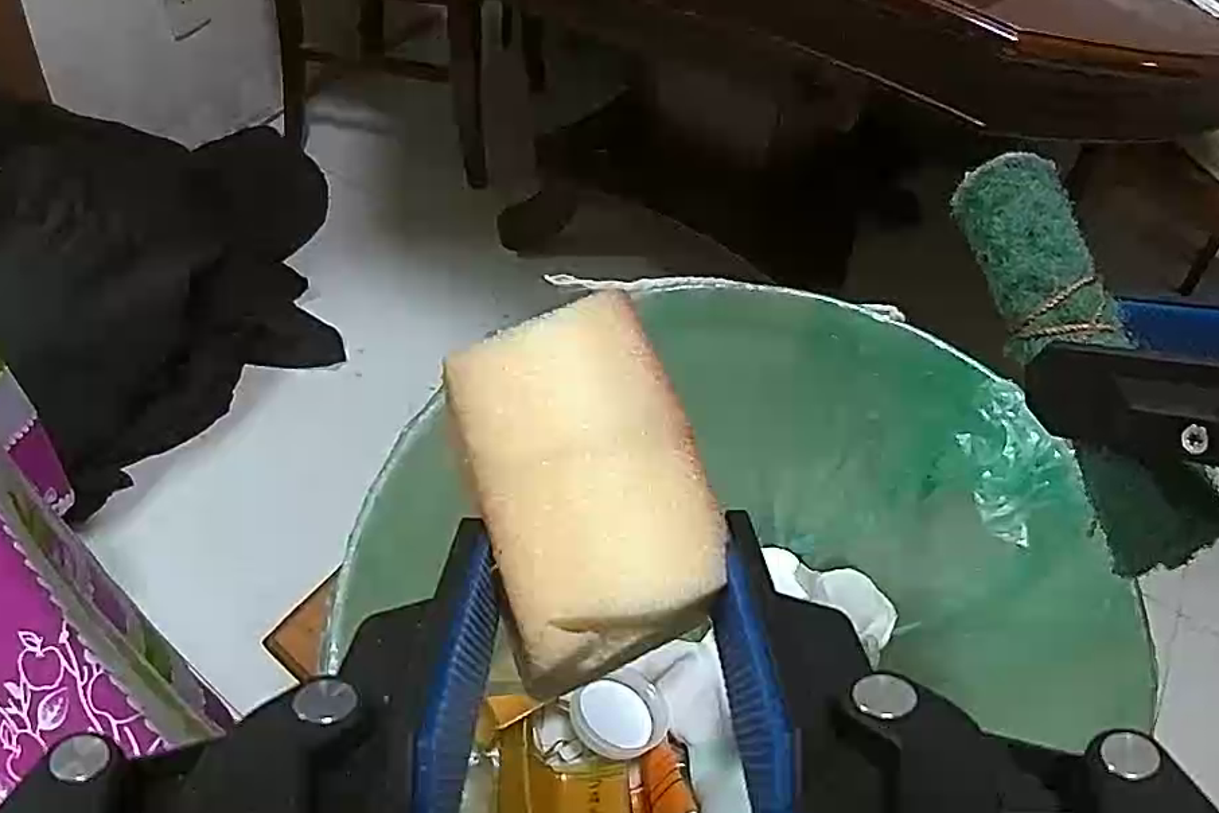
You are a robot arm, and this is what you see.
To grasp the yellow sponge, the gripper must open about 0.031 meters.
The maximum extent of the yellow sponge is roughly 0.049 meters.
